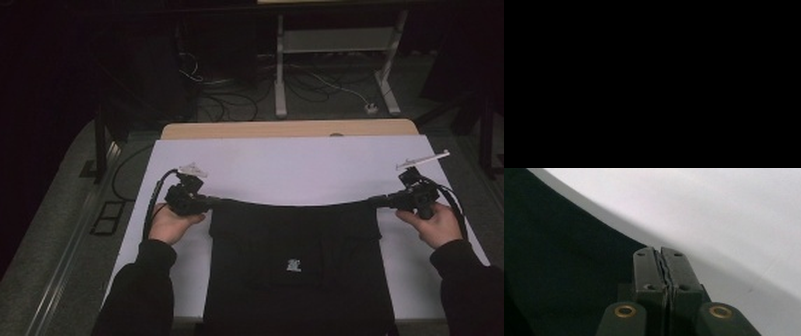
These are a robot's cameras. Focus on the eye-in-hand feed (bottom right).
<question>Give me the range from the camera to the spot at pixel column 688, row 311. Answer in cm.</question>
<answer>8.0 cm.</answer>
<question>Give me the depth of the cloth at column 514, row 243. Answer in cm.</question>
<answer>20.6 cm.</answer>
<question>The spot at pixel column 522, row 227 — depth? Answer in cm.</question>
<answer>20.8 cm.</answer>
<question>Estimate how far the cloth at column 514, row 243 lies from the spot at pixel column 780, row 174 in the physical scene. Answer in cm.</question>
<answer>20.1 cm.</answer>
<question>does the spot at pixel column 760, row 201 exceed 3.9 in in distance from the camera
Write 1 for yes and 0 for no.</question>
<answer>1</answer>
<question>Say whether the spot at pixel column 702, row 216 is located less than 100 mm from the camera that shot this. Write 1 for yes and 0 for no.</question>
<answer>0</answer>
